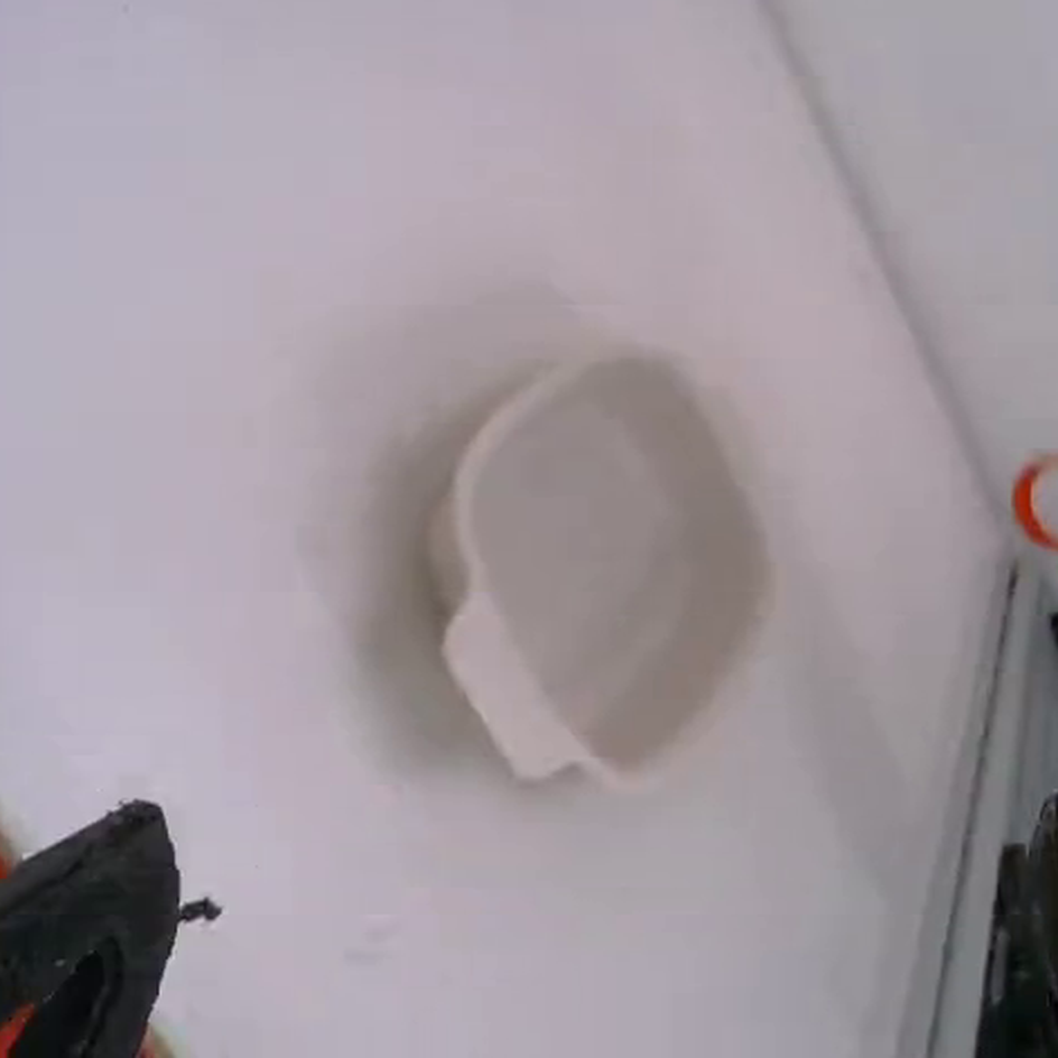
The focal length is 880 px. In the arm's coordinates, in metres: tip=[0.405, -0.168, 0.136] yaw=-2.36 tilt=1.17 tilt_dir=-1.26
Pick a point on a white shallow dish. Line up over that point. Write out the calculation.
White shallow dish: at (597, 552)
Going straight down, the gripper lands at: (65, 929)
Gap right in the image ≈ 0.171 m
Gap up in the image ≈ 0.160 m
Image right, in the arm's axes = (cos(yaw), sin(yaw)) = (cos(-2.36), sin(-2.36)) = (-0.710, -0.704)
Image up, in the arm's axes = (-sin(yaw), cos(yaw)) = (0.704, -0.710)
Move = gap right × image right + gap up × image up = 0.171 × (-0.710, -0.704) + 0.160 × (0.704, -0.710) = (-0.009, -0.234) m
Goal = tip + move = (0.405, -0.168) + (-0.009, -0.234) = (0.396, -0.402) m
Distance to move = √((-0.009)² + (-0.234)²) = 0.234 m
Lined up already (within 0.02 m)? 0.234 ≥ 0.02, so no
